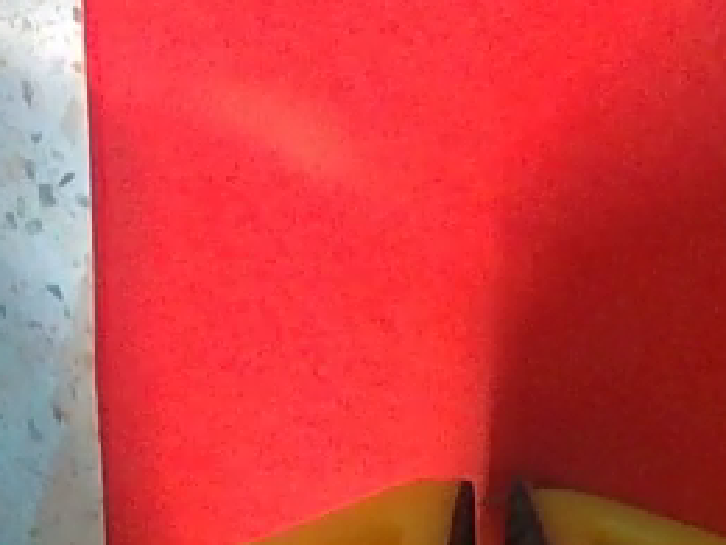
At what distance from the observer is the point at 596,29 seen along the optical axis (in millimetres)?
76

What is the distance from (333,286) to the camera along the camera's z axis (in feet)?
0.332

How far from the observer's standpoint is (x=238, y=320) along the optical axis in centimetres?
11.2

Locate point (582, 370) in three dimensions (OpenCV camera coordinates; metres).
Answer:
(0.017, 0.008, 0.086)

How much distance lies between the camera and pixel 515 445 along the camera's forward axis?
93 mm

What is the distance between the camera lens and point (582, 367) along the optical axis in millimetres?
86

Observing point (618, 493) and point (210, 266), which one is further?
point (210, 266)

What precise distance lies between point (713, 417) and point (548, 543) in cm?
1.5

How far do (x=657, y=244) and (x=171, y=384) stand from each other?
0.062 m

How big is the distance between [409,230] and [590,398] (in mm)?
21

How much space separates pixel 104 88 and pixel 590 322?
0.197 ft

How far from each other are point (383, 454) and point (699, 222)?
1.58 inches

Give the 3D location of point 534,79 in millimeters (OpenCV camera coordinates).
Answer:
(13, -14, 80)

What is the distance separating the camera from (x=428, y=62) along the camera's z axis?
87mm

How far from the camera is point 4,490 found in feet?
0.514

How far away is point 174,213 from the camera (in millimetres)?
114

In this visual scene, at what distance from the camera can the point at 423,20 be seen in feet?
0.281

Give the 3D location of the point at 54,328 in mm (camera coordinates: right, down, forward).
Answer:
(-37, 6, 138)
